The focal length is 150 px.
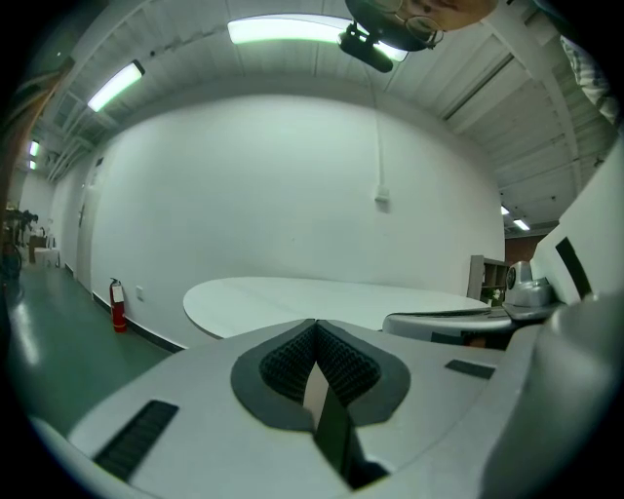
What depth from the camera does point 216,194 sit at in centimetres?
79.3

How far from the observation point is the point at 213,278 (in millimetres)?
772

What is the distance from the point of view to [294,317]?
297 mm

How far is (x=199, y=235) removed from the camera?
0.774 meters

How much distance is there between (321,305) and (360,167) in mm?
903

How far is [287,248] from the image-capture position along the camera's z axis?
0.817 m

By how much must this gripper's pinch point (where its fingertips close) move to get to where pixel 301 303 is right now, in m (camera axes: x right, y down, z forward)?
(-0.042, 0.102, 0.284)

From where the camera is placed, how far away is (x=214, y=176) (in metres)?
0.795

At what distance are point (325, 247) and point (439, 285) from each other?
951 millimetres

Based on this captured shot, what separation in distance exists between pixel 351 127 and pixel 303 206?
0.743 meters

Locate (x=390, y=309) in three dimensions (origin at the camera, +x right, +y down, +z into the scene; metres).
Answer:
(0.232, 0.188, 0.400)

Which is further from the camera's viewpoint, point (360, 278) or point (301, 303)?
point (360, 278)

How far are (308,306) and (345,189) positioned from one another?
746mm

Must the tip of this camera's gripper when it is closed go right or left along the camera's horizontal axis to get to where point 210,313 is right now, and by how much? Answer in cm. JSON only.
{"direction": "left", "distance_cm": 21.2}

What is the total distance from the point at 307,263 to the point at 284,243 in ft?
0.576

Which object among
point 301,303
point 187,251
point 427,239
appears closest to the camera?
point 301,303

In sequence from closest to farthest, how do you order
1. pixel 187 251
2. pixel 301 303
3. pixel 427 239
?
pixel 301 303, pixel 187 251, pixel 427 239

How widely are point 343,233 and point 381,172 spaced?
531mm

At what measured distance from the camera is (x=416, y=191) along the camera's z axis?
0.923m

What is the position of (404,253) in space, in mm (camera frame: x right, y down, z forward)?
(598, 40, 888)

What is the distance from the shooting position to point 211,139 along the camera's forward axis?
80.0cm

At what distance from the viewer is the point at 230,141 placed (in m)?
0.812

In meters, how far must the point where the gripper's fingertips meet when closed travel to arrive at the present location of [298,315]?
0.227

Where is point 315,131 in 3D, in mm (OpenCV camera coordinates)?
(9, -818, 869)

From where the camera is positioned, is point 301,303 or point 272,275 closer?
point 301,303

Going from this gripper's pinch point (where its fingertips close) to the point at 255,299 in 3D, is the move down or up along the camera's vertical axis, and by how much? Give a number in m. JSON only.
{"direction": "down", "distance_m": 0.086}
